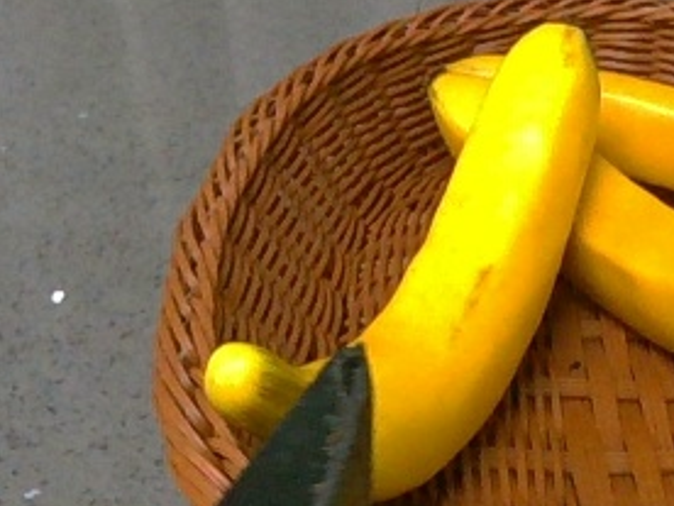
Prompt: What's the camera's distance to pixel (x=274, y=248), in inches? Number only.
Response: 12.8

Prompt: I want to know how far pixel (x=274, y=248) is from pixel (x=553, y=123). Answer in inches. Number only.
Response: 3.9

Prompt: What distance separates pixel (x=575, y=389) from the camera, in inches? Number only.
Response: 12.2

Prompt: Pixel (x=184, y=416) and pixel (x=553, y=123): which of them is farther from the lens?
Response: pixel (x=553, y=123)

